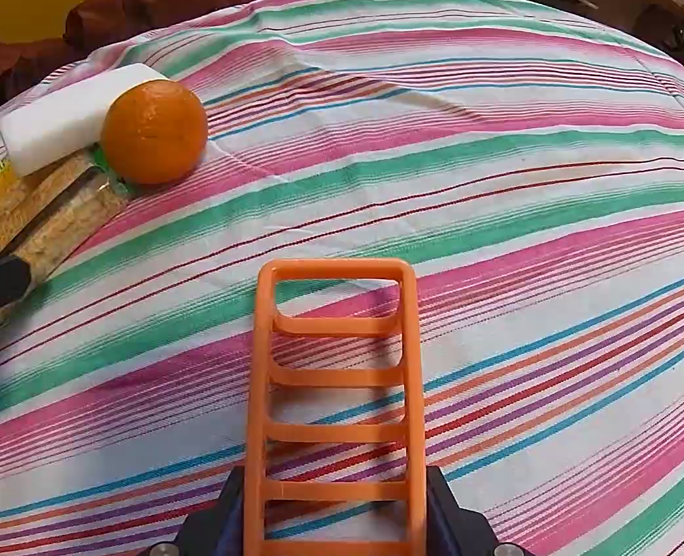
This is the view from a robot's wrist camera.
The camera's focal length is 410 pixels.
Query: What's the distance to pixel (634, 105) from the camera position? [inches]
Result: About 9.2 inches.
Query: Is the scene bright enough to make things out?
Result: Yes, the scene is well lit and things are easy to make out.
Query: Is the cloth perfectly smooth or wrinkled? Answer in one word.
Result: Wrinkled
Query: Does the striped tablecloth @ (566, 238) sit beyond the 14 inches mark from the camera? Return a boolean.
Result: False
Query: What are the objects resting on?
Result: a colourful striped cloth
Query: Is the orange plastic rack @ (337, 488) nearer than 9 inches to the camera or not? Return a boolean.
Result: True
